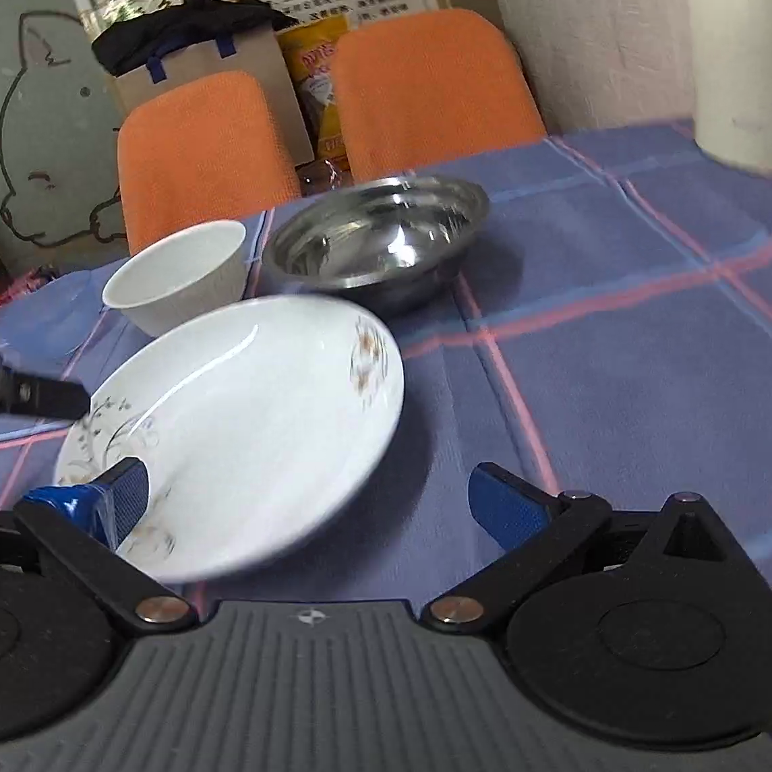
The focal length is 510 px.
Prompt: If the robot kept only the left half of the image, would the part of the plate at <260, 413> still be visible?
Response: Yes.

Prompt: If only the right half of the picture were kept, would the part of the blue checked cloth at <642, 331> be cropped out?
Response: No.

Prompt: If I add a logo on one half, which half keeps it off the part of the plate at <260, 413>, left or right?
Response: Right.

